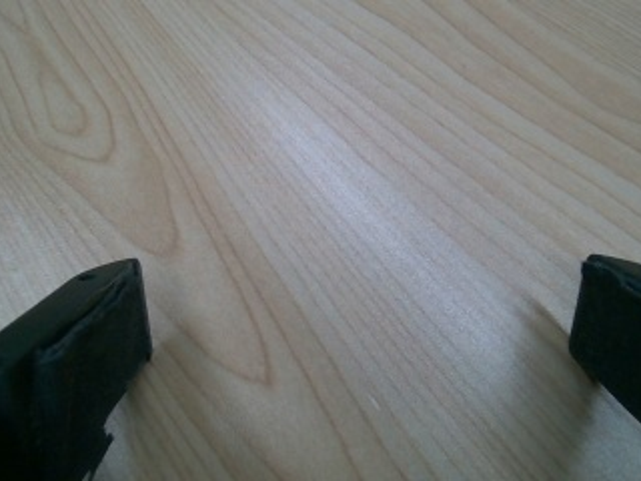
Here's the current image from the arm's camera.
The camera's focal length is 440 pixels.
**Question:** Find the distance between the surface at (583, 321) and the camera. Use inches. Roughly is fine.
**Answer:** 3 in

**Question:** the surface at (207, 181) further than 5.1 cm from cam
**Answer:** yes

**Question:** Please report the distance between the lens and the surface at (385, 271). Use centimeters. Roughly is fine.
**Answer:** 10 cm

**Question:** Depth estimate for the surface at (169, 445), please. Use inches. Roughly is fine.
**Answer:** 3 in

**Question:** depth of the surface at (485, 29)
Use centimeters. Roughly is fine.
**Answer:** 14 cm

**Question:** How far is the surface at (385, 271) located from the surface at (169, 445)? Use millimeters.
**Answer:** 60 mm

